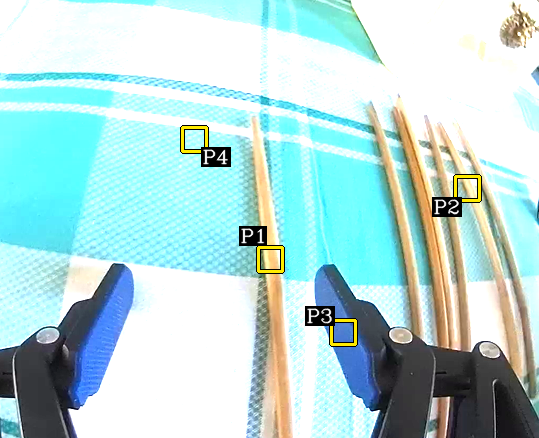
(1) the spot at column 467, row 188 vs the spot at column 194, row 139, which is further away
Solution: the spot at column 467, row 188
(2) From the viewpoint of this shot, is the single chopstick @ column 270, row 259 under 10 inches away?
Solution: yes
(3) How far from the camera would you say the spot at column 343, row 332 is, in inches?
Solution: 3.8 inches
